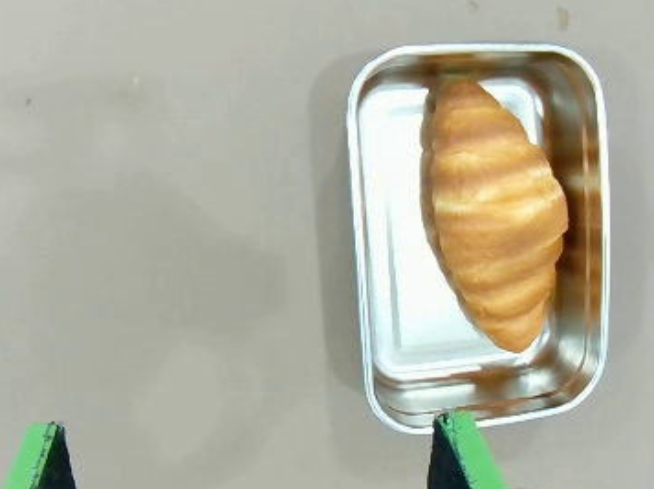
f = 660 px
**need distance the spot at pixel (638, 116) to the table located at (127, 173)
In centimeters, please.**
Somewhere around 29.4cm.

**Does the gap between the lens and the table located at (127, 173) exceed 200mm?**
yes

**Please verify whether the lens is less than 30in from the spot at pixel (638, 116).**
yes

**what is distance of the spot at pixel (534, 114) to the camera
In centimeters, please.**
About 35.1cm from the camera.

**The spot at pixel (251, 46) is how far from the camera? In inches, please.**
Around 13.3in.

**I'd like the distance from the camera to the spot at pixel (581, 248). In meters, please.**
It's about 0.345m away.

